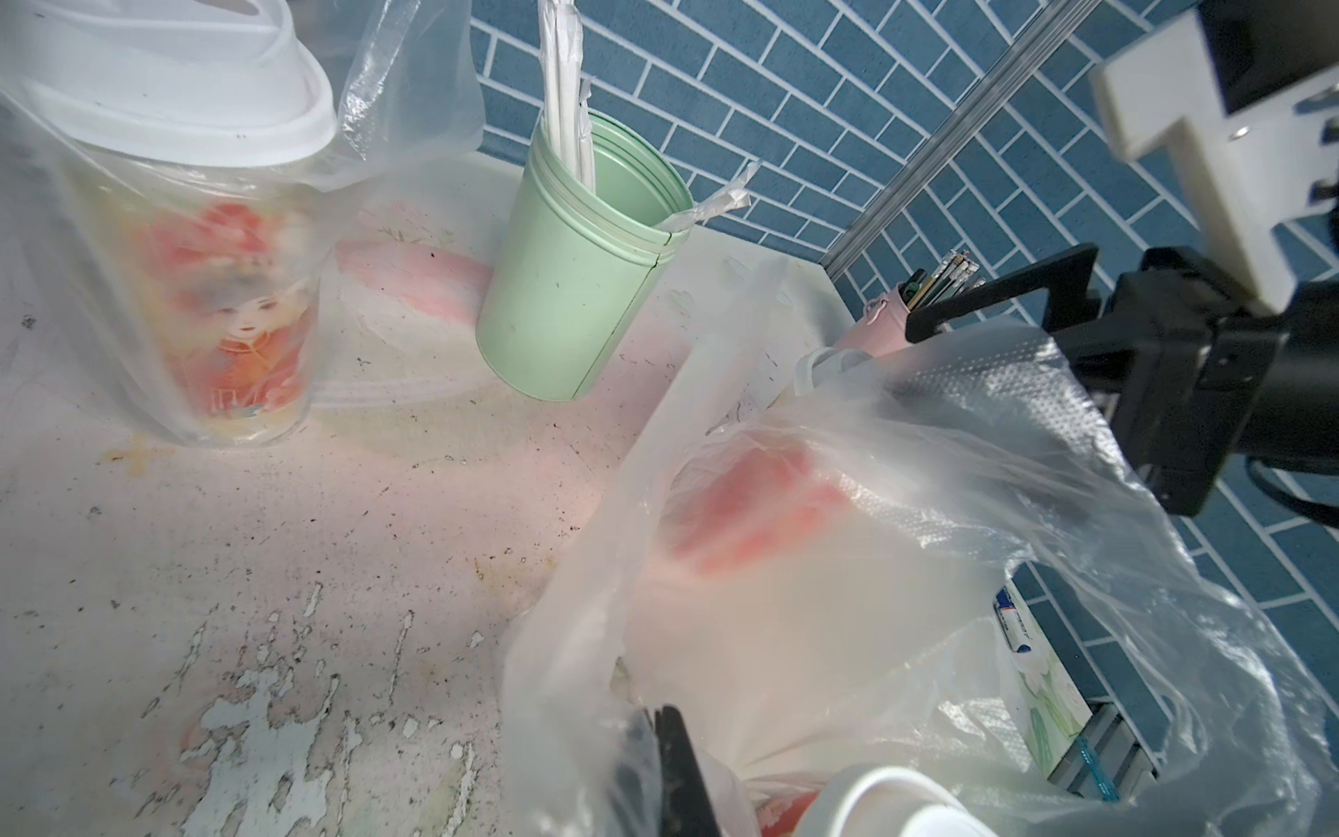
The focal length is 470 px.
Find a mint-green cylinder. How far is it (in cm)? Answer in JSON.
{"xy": [583, 257], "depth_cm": 28.2}
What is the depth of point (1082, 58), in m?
0.61
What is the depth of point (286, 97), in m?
0.15
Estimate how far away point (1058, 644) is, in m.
0.65
